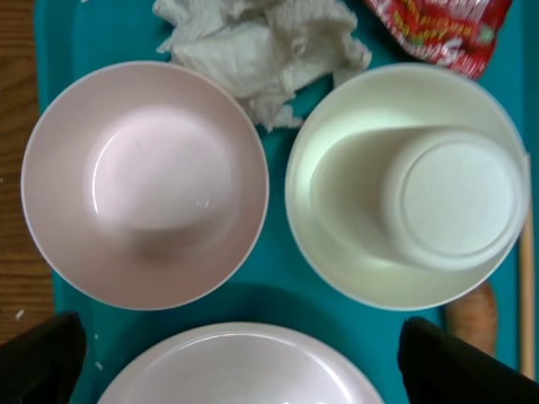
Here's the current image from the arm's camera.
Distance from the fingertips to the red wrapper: 20.2 centimetres.
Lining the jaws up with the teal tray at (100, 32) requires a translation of 8.4 centimetres to the left and 6.7 centimetres up.
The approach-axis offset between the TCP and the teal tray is 16.9 centimetres.
